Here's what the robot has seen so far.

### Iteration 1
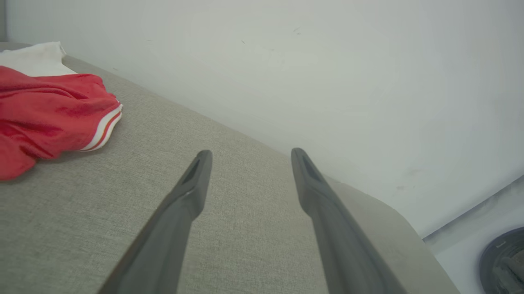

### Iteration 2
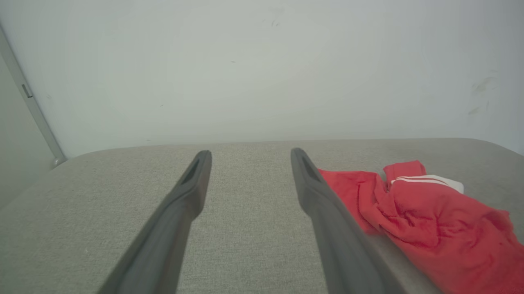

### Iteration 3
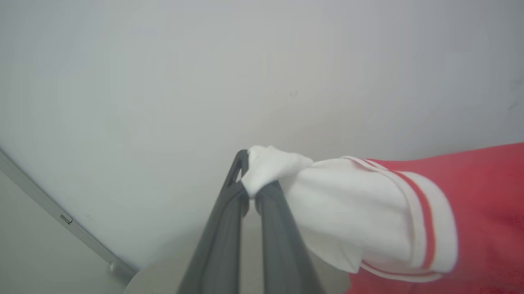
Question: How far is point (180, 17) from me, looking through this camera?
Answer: Approx. 37 cm

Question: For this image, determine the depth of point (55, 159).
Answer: Approx. 45 cm

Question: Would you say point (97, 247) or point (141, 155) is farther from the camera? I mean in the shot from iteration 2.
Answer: Point (141, 155)

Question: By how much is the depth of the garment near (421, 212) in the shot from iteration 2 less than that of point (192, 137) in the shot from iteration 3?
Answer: 27 cm

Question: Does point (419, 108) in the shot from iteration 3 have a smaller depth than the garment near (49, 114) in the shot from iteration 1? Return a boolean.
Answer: False

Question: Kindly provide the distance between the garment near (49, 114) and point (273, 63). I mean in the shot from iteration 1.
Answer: Approx. 48 cm

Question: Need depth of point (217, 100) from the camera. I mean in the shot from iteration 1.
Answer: Approx. 60 cm

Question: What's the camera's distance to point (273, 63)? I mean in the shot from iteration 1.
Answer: Approx. 55 cm

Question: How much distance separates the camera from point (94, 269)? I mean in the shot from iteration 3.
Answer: Approx. 55 cm

